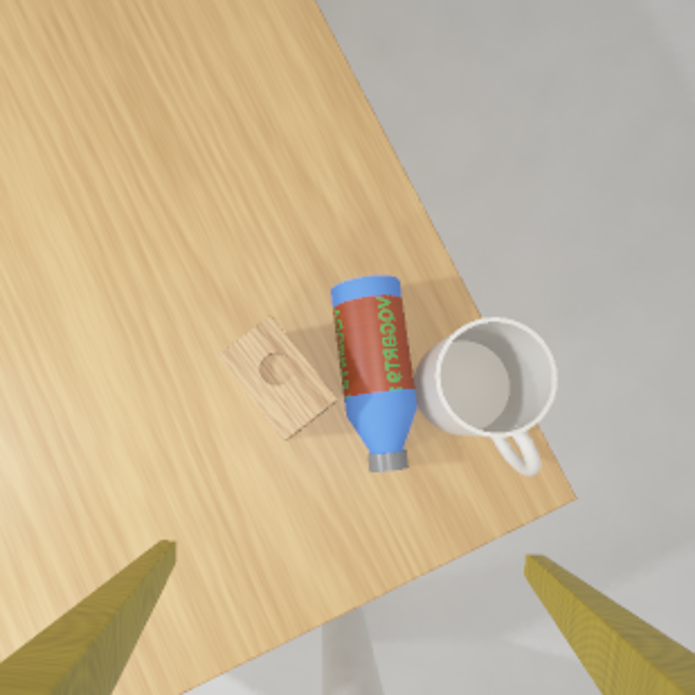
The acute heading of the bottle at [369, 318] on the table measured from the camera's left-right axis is 83°.
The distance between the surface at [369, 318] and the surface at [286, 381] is 7.7 cm.
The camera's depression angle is 80°.
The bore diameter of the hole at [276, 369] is 2.3 cm.
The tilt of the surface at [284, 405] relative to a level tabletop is 0°.
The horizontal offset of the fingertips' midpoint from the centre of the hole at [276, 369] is 8.3 cm.
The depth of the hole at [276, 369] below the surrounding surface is 0.6 cm.
